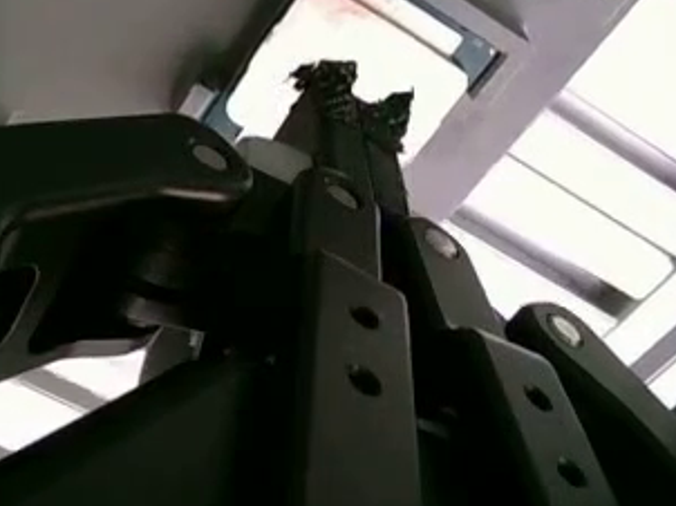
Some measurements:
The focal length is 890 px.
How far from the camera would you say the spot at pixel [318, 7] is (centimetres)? Around 18.4 cm.
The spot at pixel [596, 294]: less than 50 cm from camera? Yes.
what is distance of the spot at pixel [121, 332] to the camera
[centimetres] It's roughly 10.9 cm from the lens.
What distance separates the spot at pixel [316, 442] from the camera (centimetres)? About 7.4 cm.
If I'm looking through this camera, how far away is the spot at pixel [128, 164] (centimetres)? Around 10.4 cm.
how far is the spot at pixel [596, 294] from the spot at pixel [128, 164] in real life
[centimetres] It comes to 18.4 cm.
